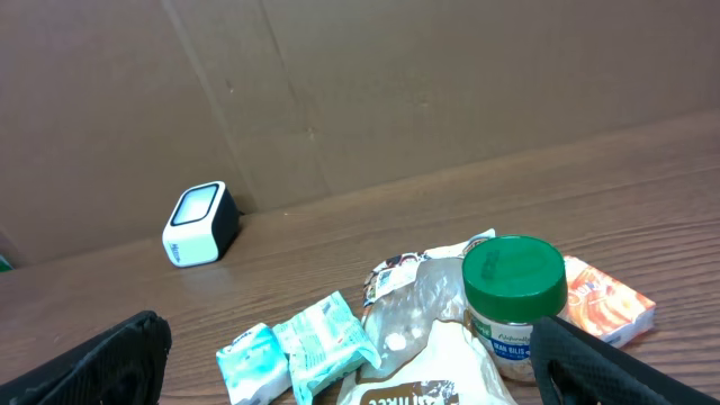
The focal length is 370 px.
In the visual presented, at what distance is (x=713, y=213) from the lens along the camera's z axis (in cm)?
34.2

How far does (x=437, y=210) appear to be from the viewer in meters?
0.498

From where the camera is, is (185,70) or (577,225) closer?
(577,225)

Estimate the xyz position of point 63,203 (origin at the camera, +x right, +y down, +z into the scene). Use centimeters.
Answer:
(-60.7, 0.5, 74.9)

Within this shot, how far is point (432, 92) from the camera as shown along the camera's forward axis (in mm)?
554

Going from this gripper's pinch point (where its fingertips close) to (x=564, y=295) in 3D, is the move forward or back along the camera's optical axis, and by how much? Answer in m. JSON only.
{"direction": "forward", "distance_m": 0.131}

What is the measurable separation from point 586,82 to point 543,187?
184 millimetres

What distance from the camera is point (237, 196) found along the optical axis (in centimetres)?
68.4

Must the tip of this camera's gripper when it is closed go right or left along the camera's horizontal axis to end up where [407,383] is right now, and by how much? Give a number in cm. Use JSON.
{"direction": "right", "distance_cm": 3.4}

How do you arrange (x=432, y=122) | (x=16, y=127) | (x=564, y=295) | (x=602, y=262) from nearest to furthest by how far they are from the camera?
(x=564, y=295) → (x=602, y=262) → (x=432, y=122) → (x=16, y=127)

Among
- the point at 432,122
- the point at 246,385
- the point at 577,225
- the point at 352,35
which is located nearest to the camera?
the point at 246,385

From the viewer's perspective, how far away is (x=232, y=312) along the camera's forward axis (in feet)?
1.418

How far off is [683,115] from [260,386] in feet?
2.158

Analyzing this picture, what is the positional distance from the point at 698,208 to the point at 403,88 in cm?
37.7

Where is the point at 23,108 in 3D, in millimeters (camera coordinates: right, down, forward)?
(-606, -168, 658)

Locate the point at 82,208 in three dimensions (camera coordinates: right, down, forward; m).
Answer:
(-0.568, 0.016, 0.750)

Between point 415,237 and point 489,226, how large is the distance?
89 mm

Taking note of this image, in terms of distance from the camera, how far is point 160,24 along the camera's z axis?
557 mm

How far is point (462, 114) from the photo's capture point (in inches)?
22.16

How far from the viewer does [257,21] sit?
539mm

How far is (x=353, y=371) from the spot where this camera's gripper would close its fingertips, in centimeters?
23.4

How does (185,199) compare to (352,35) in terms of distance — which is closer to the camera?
(352,35)

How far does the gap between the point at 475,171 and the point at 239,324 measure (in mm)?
399

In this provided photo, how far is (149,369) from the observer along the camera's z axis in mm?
88

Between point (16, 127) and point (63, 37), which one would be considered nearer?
point (63, 37)

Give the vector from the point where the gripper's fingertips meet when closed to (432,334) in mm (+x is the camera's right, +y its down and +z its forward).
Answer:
(55, 62, 168)

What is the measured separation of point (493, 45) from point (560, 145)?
0.610 feet
